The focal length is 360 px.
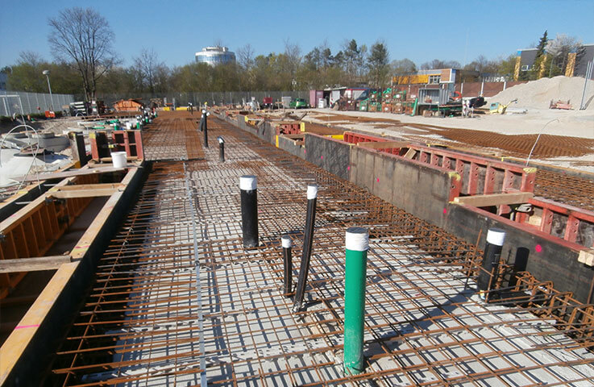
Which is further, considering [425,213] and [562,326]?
[425,213]

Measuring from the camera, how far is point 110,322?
3.63m

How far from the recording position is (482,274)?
4.29 metres

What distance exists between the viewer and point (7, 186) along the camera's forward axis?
1048 centimetres

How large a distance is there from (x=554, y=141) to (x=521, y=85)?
39.8m

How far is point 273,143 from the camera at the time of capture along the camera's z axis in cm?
1636

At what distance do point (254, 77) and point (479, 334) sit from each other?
80.4 m

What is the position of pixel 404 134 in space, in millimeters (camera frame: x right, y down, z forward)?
(6336, -3501, 21062)

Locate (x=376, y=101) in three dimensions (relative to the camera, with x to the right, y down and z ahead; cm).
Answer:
(1038, -1190, 4638)

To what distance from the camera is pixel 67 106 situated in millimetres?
45844

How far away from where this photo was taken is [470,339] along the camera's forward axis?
3484mm

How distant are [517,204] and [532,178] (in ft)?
1.60

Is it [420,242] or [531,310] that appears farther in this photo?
[420,242]

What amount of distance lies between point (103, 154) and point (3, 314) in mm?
7206

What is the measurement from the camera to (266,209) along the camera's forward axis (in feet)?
24.2

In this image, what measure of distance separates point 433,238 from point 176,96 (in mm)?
66470

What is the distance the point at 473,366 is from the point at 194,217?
5382 mm

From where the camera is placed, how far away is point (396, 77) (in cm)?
7500

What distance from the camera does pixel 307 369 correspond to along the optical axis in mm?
3172

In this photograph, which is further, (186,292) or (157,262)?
(157,262)

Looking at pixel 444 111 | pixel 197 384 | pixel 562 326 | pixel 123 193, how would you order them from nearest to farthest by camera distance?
pixel 197 384, pixel 562 326, pixel 123 193, pixel 444 111

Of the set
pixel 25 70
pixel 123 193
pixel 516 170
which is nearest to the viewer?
pixel 516 170

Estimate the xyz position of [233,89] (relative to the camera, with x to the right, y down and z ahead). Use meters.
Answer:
(-13.12, -21.51, 73.44)
